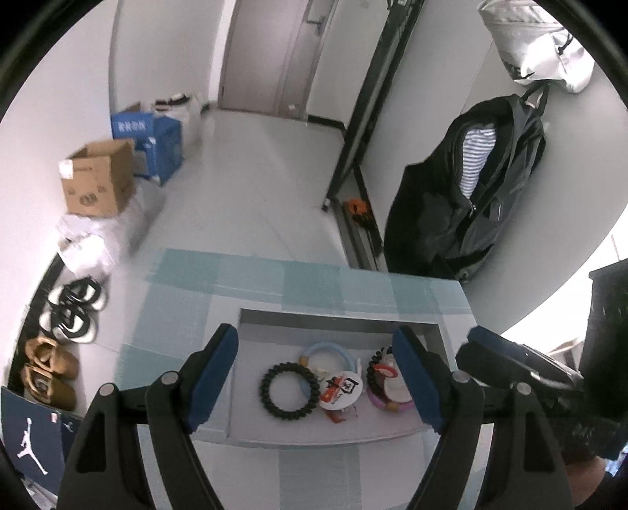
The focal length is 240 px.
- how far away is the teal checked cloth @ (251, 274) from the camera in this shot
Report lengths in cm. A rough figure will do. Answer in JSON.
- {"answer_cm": 26}
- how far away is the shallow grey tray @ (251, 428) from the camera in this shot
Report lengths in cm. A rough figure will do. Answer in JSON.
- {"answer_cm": 16}
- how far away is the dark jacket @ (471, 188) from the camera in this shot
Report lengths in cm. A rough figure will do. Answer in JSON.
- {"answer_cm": 32}
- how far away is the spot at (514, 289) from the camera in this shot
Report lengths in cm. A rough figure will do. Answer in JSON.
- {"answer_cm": 32}
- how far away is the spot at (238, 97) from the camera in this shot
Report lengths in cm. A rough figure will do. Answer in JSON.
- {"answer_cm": 175}
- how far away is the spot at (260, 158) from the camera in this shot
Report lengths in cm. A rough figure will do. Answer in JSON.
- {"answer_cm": 129}
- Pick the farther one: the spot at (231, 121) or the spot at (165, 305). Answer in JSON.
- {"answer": "spot at (231, 121)"}
